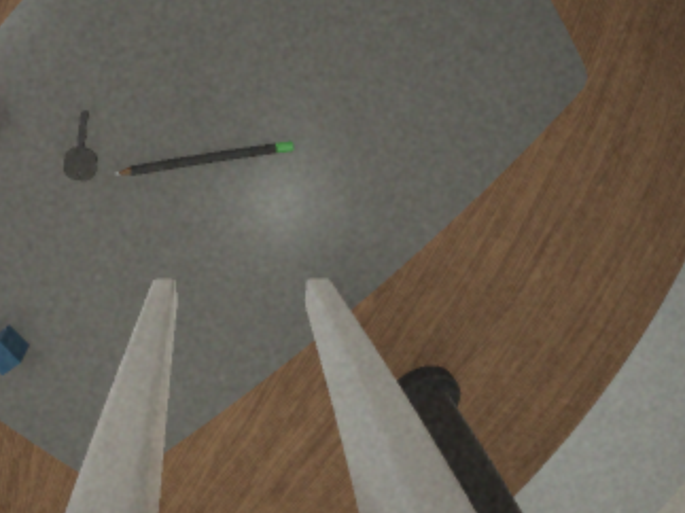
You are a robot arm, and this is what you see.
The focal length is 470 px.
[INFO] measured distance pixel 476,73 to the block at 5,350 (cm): 47.3
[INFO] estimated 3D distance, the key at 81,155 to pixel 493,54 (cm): 35.3
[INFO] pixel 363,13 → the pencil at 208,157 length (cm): 16.6
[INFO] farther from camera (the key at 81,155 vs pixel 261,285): pixel 261,285
